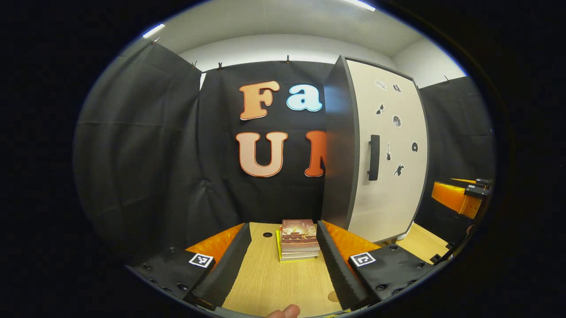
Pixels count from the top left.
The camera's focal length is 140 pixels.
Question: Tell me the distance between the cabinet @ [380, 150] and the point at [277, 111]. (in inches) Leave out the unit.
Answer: 27.1

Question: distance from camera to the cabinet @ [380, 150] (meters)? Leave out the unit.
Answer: 0.365

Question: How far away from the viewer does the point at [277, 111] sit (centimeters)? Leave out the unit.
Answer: 87.0

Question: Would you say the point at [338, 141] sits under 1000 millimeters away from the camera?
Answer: yes

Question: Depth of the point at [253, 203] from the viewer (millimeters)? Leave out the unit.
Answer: 915

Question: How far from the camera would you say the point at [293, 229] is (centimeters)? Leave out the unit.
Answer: 63.9

